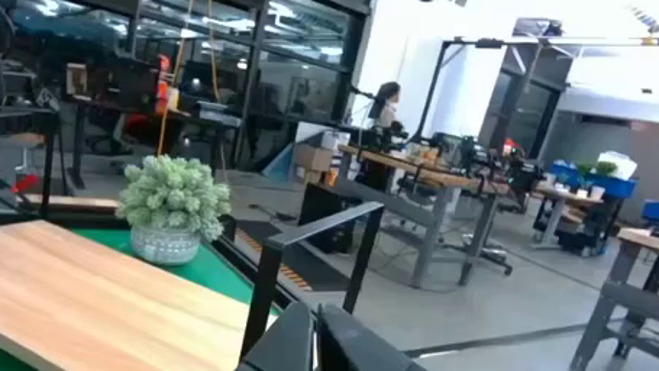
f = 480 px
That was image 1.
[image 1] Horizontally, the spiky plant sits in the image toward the left.
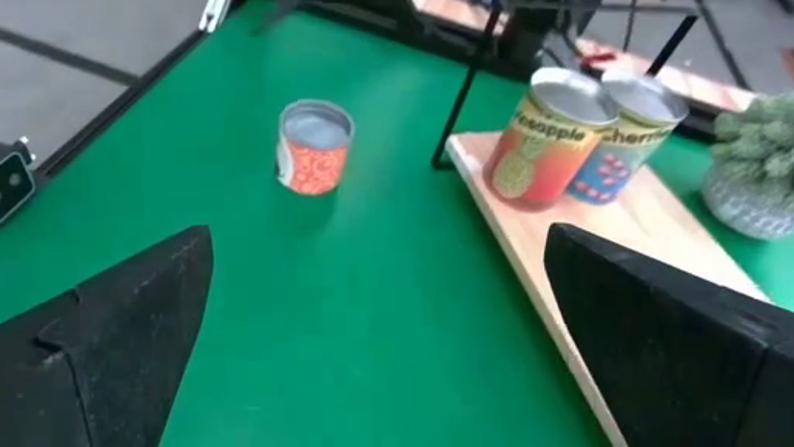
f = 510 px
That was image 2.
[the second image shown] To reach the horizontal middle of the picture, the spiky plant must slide left.
